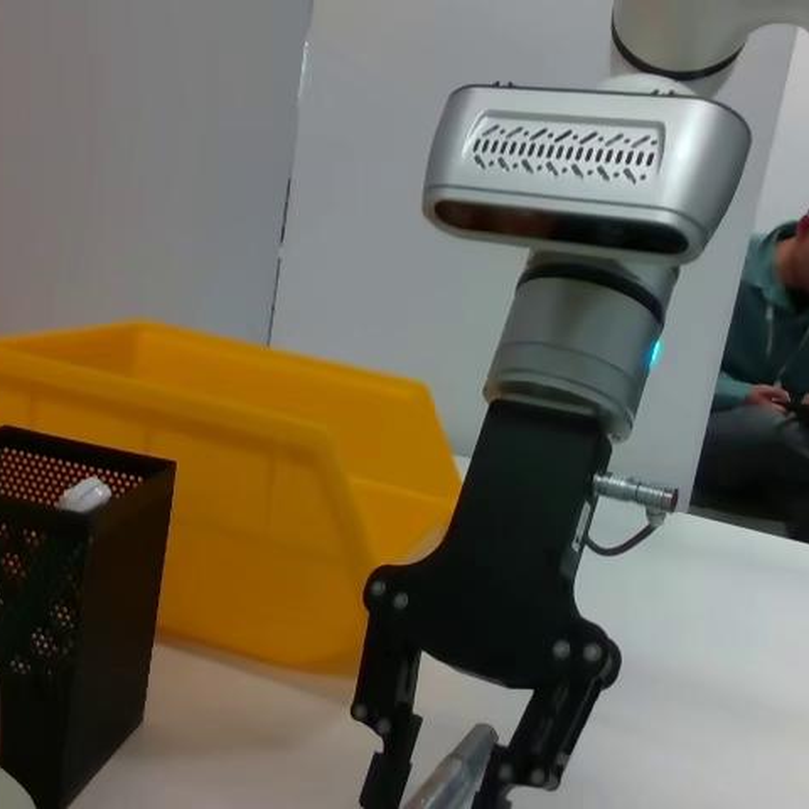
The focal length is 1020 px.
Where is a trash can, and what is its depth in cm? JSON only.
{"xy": [48, 585], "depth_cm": 33.3}
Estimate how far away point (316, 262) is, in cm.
95.0
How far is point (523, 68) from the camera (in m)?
0.868
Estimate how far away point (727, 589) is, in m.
0.685
